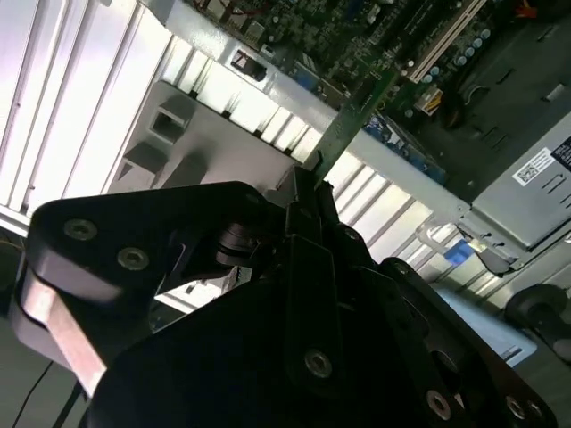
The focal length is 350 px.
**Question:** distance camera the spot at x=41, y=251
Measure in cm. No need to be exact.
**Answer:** 7 cm from the camera.

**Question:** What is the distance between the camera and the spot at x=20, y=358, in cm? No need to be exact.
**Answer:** About 153 cm.

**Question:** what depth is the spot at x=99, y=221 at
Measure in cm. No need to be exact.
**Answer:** It's roughly 8 cm from the lens.

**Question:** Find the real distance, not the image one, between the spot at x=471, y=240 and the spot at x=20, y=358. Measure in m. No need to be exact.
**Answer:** Looks like 1.92 m.

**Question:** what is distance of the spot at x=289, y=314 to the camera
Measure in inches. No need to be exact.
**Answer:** Roughly 3 in.

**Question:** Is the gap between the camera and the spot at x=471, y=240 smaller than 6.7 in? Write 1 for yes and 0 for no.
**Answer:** 0

